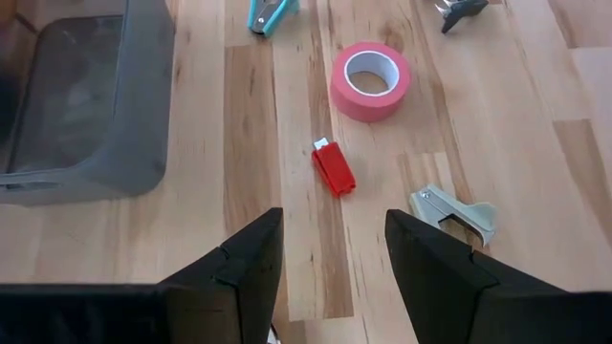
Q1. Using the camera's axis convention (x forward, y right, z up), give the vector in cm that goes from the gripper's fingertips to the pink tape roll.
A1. (15.9, 4.5, 10.1)

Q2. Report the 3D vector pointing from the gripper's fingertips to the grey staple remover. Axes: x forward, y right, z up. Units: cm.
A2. (10.3, 9.1, -0.3)

